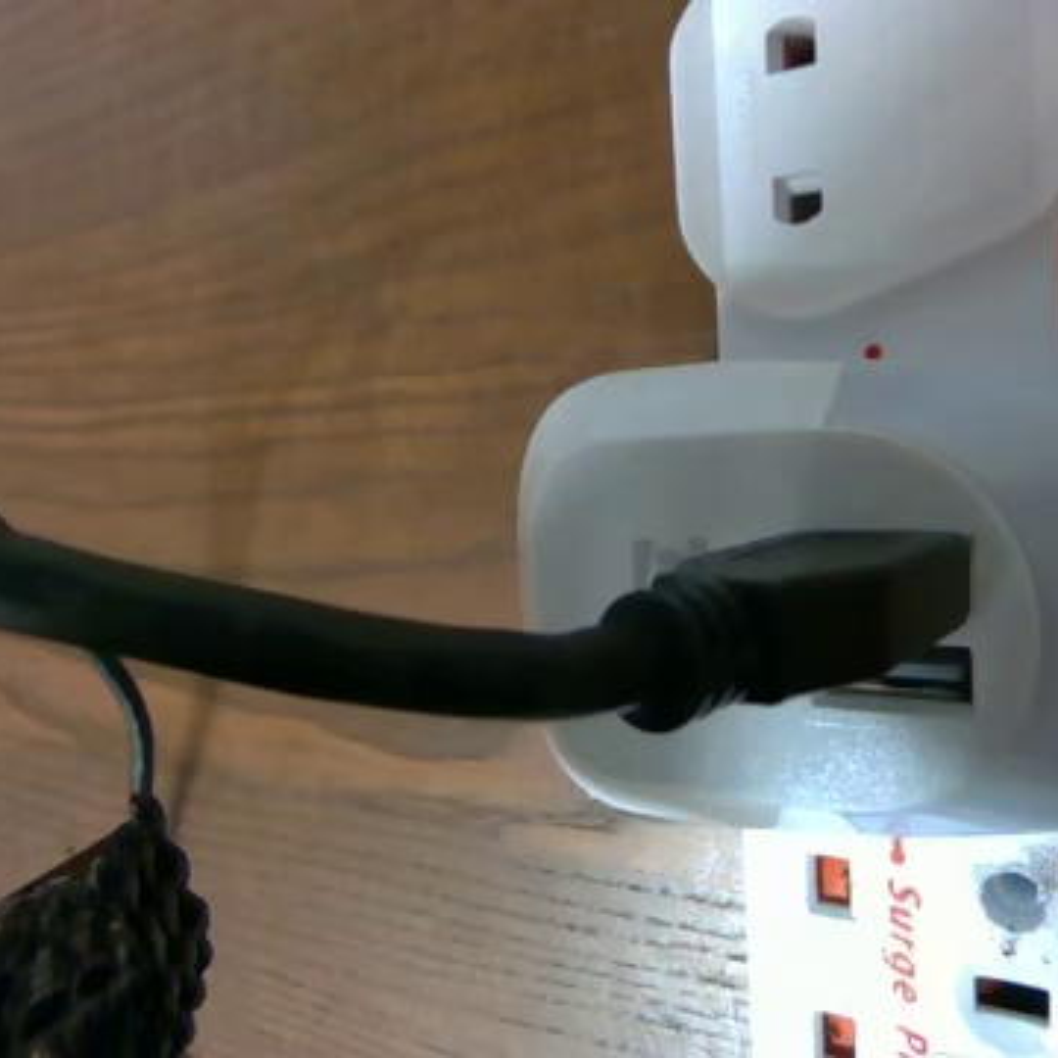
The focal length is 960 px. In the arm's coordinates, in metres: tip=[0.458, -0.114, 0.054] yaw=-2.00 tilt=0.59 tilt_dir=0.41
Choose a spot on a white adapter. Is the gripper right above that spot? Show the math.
White adapter: pixel (703, 456)
Spot straight below the gripper: (668, 844)
Offset right in the image ≈ 0.005 m
Offset up in the image ≈ 0.042 m
Image right, in the arm's axes = (cos(yaw), sin(yaw)) = (cos(-2.00), sin(-2.00)) = (-0.416, -0.909)
Image up, in the arm's axes = (-sin(yaw), cos(yaw)) = (0.909, -0.416)
Move = offset right * image right + offset up * image up = 0.005 * (-0.416, -0.909) + 0.042 * (0.909, -0.416) = (0.036, -0.022) m
Target = tip + move = (0.458, -0.114) + (0.036, -0.022) = (0.494, -0.136) m
Length of the move = sqrt(0.036^2 + (-0.022)^2) = 0.042 m
Lined up (within 0.02 m)? 0.042 >= 0.02, so no
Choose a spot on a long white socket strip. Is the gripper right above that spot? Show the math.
Long white socket strip: pixel (880, 959)
Spot straight below the gripper: (668, 844)
Offset right in the image ≈ 0.017 m
Offset up in the image ≈ -0.022 m
Image right, in the arm's axes = (cos(yaw), sin(yaw)) = (cos(-2.00), sin(-2.00)) = (-0.416, -0.909)
Image up, in the arm's axes = (-sin(yaw), cos(yaw)) = (0.909, -0.416)
Move = offset right * image right + offset up * image up = 0.017 * (-0.416, -0.909) + (-0.022) * (0.909, -0.416) = (-0.027, -0.006) m
Target = tip + move = (0.458, -0.114) + (-0.027, -0.006) = (0.431, -0.120) m
Length of the move = sqrt((-0.027)^2 + (-0.006)^2) = 0.028 m
Lined up (within 0.02 m)? 0.028 >= 0.02, so no
